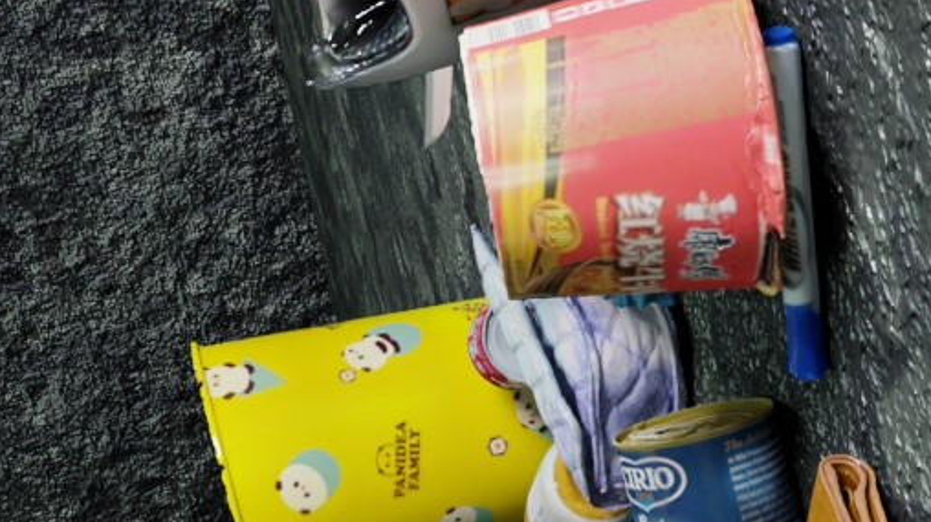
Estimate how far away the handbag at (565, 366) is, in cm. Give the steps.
Edges: (475, 225), (624, 507)
Actual size ≈ 18.3 cm
Apparent size = √((624 - 475)² + (507 - 225)²) = 319 px
Focal length ≈ 1680 px
Distance = focal length · actual size / apparent size = 1680 · 18.3 / 319 = 96.4 cm
